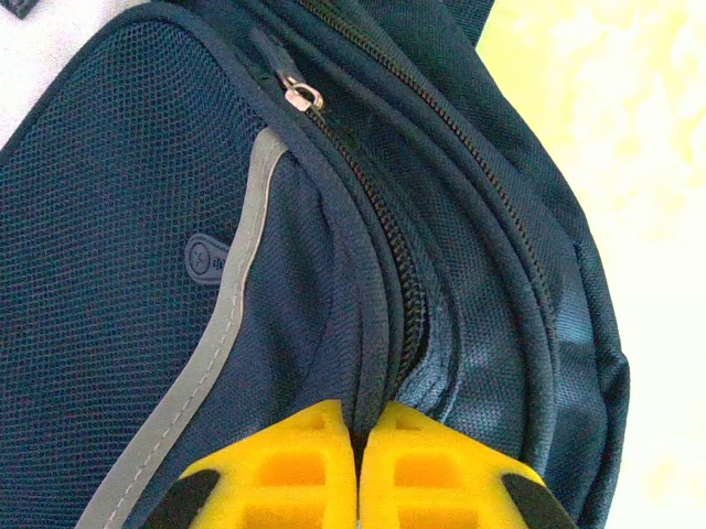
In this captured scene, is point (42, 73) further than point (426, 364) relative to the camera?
Yes

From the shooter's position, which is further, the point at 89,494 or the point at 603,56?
the point at 603,56

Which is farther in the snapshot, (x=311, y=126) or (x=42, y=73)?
(x=42, y=73)

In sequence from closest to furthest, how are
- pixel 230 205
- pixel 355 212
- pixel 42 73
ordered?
pixel 355 212 → pixel 230 205 → pixel 42 73

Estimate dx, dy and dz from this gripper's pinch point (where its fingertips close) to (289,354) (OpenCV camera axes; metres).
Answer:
(-0.017, -0.007, 0.017)

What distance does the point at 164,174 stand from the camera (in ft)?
0.42

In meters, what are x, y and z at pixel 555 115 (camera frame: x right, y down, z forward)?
(0.099, -0.073, 0.211)

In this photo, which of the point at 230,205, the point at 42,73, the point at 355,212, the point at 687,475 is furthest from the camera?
the point at 687,475

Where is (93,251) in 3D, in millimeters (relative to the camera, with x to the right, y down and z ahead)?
(-81, -4, 135)

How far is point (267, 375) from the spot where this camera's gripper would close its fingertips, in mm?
31

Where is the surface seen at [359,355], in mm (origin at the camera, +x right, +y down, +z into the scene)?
(1, 17, 79)

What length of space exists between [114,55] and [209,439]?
0.12 meters

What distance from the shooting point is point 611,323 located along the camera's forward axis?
0.611 feet

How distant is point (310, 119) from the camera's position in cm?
10.0

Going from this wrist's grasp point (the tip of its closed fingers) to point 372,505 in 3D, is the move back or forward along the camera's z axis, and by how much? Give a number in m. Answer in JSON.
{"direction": "back", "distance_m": 0.039}

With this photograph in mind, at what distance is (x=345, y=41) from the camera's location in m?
0.12

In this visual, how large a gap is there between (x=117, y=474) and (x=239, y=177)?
9.9cm

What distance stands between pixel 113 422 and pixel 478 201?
0.414ft

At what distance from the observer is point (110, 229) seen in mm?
133

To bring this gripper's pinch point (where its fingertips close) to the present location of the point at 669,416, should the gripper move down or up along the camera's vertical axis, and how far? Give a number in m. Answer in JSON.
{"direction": "down", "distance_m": 0.042}

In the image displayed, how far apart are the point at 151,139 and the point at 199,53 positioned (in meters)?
0.03

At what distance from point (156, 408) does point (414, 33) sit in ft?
0.52

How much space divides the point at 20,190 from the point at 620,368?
9.31 inches

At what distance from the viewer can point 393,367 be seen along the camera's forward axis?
81 mm

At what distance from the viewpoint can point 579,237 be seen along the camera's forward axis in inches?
7.18

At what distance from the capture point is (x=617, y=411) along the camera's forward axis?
7.11 inches

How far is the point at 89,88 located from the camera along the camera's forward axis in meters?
0.13
